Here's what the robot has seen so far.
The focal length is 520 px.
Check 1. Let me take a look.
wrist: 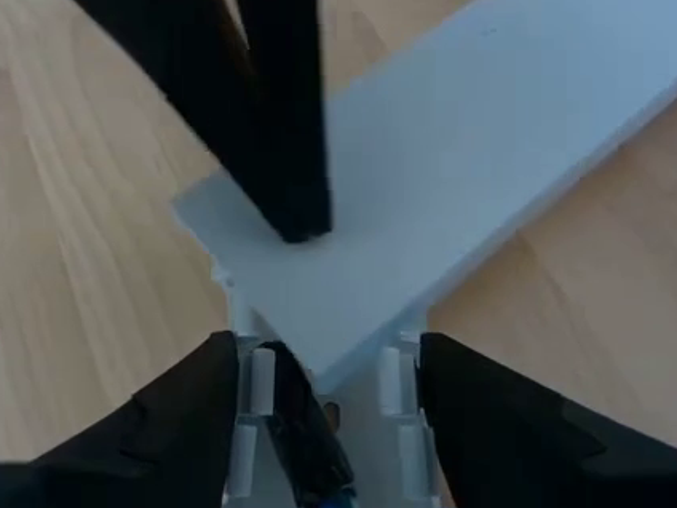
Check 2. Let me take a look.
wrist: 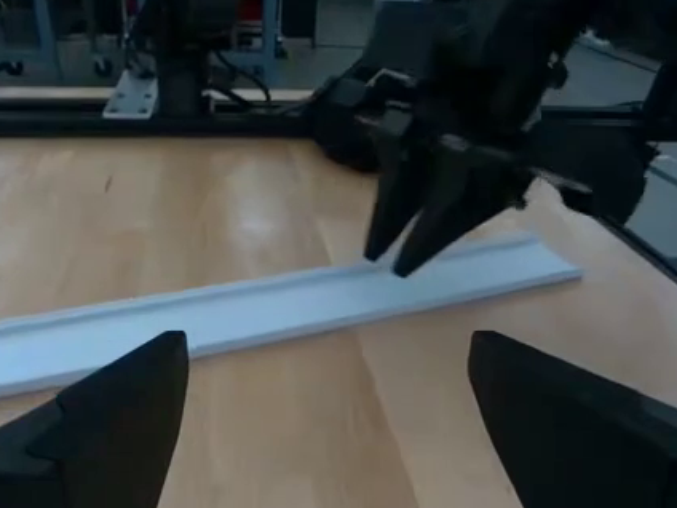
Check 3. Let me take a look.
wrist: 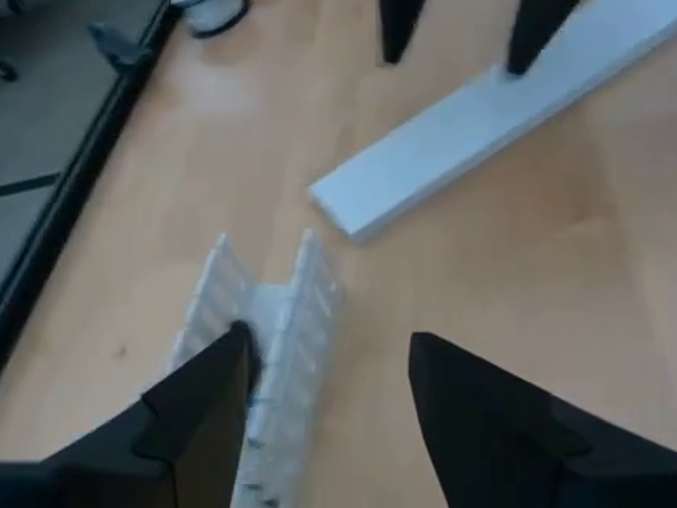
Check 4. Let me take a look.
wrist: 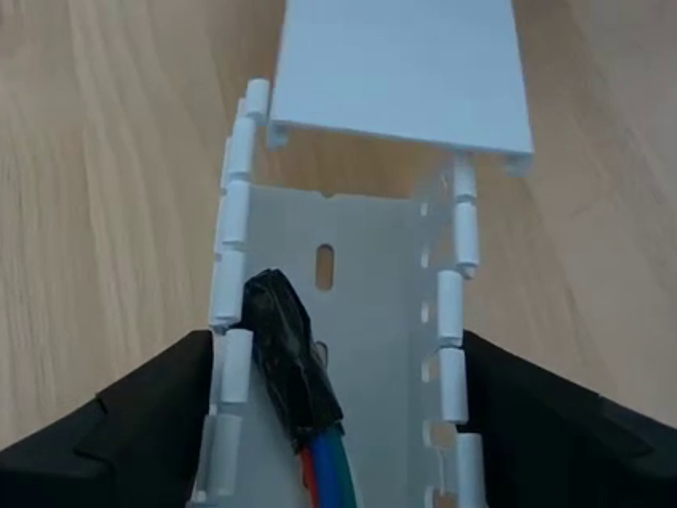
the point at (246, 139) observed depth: 10.3 cm.
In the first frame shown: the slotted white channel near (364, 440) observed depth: 11.7 cm.
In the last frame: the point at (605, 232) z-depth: 15.9 cm.
